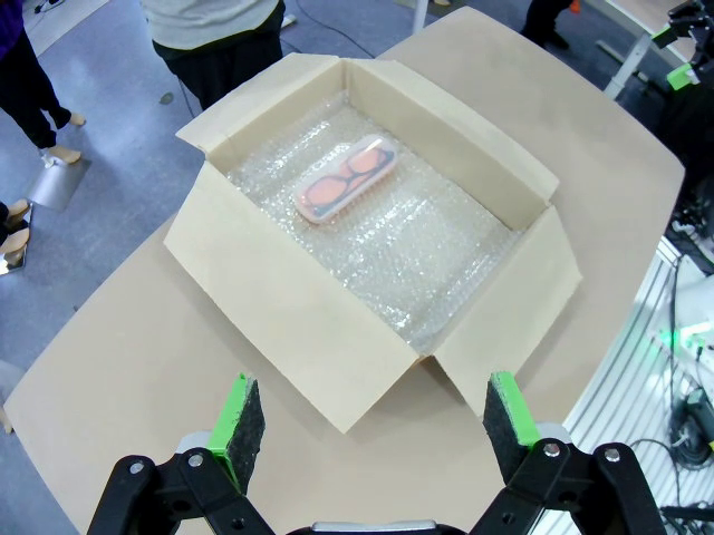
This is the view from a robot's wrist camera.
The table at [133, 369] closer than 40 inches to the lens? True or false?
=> True.
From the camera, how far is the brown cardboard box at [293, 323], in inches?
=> 17
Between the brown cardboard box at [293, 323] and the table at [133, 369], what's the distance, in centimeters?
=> 24
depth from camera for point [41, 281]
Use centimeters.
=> 139
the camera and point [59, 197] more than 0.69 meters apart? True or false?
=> True.
